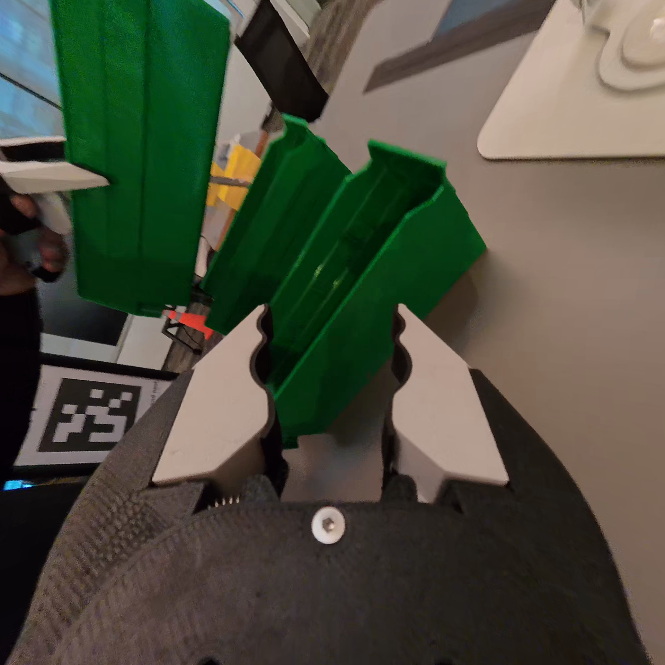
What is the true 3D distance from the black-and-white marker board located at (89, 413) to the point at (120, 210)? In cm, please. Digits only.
57

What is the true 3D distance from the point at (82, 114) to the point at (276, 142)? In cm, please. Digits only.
18

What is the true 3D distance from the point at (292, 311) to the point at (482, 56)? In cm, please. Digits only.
35

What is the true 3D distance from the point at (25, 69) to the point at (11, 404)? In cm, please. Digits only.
515

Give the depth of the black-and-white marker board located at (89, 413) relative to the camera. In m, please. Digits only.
0.61

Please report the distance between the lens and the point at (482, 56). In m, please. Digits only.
0.30

